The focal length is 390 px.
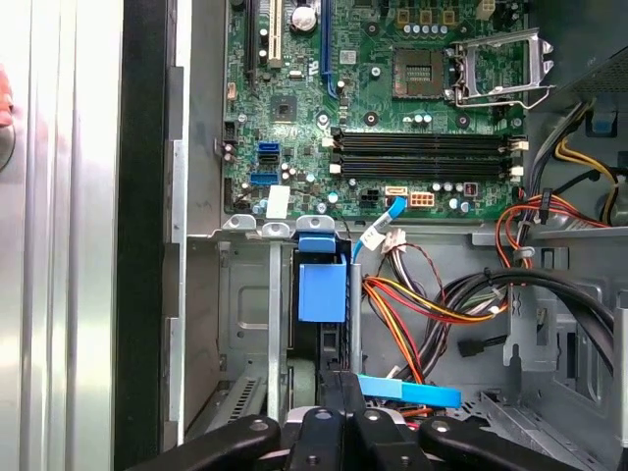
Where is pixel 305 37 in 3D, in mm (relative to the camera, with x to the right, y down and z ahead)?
(-7, -167, 317)

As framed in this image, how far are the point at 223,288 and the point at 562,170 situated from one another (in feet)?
0.99

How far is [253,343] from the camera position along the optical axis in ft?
1.07

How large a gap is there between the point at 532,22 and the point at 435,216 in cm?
18.0

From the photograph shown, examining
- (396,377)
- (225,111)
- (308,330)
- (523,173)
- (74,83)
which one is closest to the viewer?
(308,330)

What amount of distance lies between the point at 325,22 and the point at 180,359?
277 millimetres

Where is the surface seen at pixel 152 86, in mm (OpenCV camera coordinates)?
(-67, -64, 160)

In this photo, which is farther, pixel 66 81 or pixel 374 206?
pixel 66 81

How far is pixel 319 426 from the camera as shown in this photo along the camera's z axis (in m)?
0.11

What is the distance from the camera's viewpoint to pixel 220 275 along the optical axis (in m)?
0.33

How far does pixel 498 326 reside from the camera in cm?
32.4

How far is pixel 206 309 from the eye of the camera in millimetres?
287

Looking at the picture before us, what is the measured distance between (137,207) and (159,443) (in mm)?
98

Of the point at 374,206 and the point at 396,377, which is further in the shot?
the point at 374,206

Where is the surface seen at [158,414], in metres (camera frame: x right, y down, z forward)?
(-0.064, 0.072, 0.159)

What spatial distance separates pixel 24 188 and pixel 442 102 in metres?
0.36

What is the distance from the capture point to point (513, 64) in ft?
1.03

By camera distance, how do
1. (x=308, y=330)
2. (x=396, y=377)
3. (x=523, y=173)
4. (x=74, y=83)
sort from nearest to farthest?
(x=308, y=330) → (x=396, y=377) → (x=523, y=173) → (x=74, y=83)

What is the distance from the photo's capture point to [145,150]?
160 mm

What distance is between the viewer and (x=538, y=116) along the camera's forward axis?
0.32 m

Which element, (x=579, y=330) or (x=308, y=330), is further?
(x=579, y=330)

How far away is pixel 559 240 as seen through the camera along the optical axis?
265 mm

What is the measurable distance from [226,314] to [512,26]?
0.34 metres
